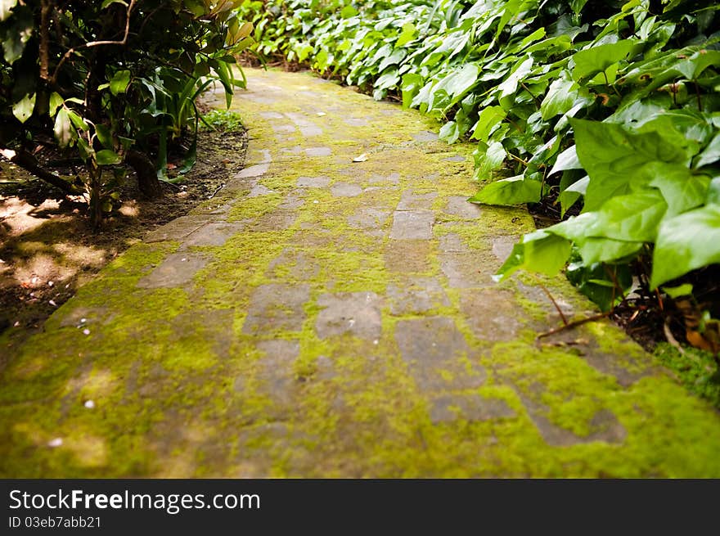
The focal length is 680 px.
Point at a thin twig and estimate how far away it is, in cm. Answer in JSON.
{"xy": [573, 324], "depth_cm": 95.4}
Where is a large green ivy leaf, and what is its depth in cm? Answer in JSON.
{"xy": [620, 157], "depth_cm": 91.0}
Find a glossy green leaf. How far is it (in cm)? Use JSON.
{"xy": [537, 255], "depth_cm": 92.6}
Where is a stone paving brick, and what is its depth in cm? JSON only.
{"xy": [174, 271], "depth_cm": 114.3}
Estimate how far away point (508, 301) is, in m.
1.018
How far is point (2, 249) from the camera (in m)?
1.189
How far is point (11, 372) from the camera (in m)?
0.914
